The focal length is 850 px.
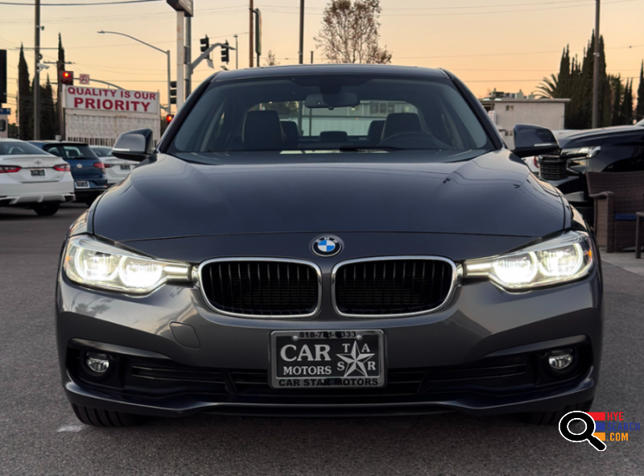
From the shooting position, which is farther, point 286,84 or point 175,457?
point 286,84

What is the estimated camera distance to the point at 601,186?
9.62 m

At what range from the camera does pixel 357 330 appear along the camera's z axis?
2.65m

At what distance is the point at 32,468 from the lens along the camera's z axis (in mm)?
2949

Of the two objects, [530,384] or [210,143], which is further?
[210,143]

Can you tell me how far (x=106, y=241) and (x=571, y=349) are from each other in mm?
1622

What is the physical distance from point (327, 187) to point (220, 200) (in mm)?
392

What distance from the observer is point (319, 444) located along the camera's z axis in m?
3.15

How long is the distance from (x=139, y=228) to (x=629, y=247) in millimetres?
7902

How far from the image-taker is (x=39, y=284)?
24.1 feet

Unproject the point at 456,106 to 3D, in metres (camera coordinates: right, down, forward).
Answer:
(0.70, -0.69, 4.42)

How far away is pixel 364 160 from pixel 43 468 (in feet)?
5.69

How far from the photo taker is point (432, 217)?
2.88 m

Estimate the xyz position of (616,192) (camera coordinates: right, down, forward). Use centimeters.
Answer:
(331, -52, 953)

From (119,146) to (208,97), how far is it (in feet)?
1.80

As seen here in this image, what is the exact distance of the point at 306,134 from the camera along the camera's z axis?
425 cm

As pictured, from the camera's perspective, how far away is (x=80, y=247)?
2.95 metres

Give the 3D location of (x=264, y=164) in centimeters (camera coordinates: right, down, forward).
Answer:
(-24, -30, 350)

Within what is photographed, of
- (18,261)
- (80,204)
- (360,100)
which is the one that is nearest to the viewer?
(360,100)

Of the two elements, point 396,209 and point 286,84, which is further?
point 286,84

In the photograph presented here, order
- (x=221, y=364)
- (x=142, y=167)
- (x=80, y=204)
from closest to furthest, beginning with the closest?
(x=221, y=364)
(x=142, y=167)
(x=80, y=204)

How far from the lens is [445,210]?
2.92 m

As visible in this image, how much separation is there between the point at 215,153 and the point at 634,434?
2.17 m
